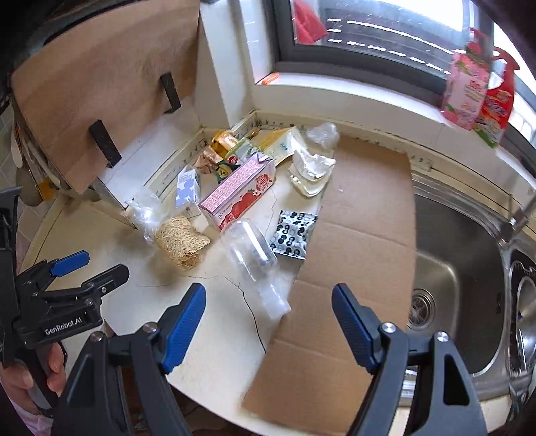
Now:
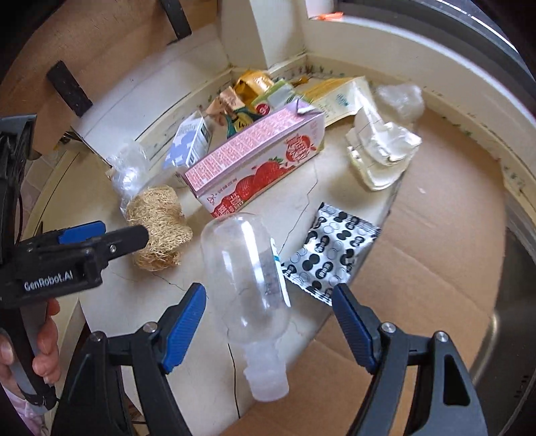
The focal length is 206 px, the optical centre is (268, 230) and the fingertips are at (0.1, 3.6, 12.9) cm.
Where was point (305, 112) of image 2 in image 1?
[263, 160]
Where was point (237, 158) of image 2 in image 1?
[231, 191]
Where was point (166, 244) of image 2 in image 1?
[196, 246]
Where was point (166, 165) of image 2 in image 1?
[179, 203]
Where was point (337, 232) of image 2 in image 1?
[293, 222]
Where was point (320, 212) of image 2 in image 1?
[281, 215]
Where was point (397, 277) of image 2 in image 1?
[335, 238]
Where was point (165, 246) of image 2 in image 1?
[195, 247]
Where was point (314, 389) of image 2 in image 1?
[306, 308]
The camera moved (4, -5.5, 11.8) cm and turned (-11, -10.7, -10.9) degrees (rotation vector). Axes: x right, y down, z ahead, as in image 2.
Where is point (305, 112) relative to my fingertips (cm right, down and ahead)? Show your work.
Same point in image 1: (263, 160)
Lens distortion: too large to triangulate
Estimated depth ≈ 16.1 cm
Right of the camera ≈ 3.3 cm
Down from the camera ≈ -10.6 cm
From the fingertips = (right, down, depth) - fingertips = (3.3, -10.6, 16.1) - (0.1, 3.6, 12.9) = (3.2, -14.2, 3.2) cm
Would the fingertips close on that exact spot? no
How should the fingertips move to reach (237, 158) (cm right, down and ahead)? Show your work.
Same point in image 1: (231, 191)
Lens distortion: small
Without the rotation = (231, 191) rotated by (11, 10.7, 10.9) degrees = (281, 146)
Disparity in x = 281 - 237 = 44 px
Pixels from centre = 281 - 268 = 13 px
Depth = (focal length * move right - pixels from centre * move ahead) / disparity = (206 * 4 - 13 * 11.8) / 44 = (824 - 153.4) / 44 = 670.6 / 44 = 15.2 cm
Right of the camera ≈ -2.5 cm
Down from the camera ≈ -5.6 cm
From the fingertips = (right, down, depth) - fingertips = (-2.5, -5.6, 15.2) - (0.1, 3.6, 12.9) = (-2.6, -9.2, 2.3) cm
Would the fingertips close on that exact spot? no
